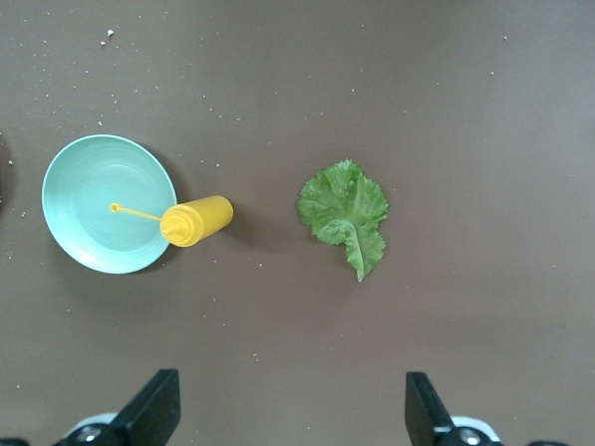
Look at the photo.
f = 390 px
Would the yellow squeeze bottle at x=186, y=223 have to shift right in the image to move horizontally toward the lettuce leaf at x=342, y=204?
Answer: Yes
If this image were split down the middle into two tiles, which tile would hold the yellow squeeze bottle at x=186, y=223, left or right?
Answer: Left
